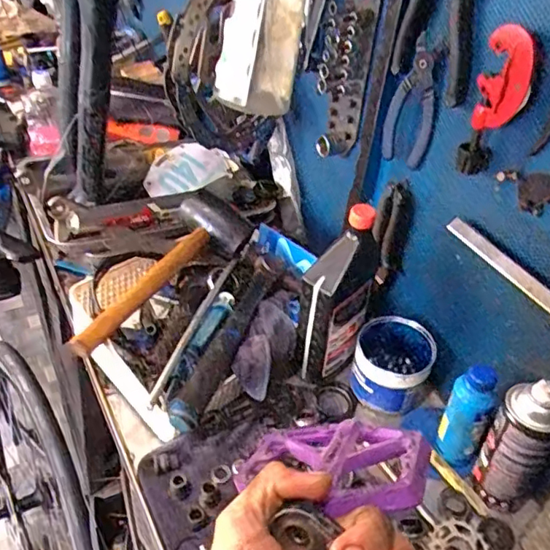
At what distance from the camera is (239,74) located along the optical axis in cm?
45.2

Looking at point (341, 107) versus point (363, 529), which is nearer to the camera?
point (363, 529)

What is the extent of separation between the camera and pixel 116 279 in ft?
2.624

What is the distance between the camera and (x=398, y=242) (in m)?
0.776

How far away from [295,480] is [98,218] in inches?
24.64

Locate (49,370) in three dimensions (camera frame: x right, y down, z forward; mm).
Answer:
(-698, 298, 1733)

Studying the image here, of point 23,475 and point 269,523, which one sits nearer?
point 269,523

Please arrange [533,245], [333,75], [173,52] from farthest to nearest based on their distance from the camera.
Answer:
[333,75] → [533,245] → [173,52]

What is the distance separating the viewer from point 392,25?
2.232ft

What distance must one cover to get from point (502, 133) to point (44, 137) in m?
0.849

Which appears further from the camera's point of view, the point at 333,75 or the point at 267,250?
the point at 267,250

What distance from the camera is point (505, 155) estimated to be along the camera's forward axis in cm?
56.8

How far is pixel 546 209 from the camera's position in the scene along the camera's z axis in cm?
54.4

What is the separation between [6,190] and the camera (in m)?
1.118

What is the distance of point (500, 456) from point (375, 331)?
0.226m

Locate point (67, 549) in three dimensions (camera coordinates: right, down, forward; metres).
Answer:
(-0.426, 0.564, 1.148)

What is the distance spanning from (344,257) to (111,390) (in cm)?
35.7

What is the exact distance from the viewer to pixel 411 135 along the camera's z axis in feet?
2.311

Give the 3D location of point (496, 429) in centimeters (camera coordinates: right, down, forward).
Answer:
(24.2, 16.8, 60.9)

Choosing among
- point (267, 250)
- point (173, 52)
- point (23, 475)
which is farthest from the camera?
point (23, 475)

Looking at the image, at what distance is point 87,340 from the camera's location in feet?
2.181

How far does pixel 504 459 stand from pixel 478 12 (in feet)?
1.560
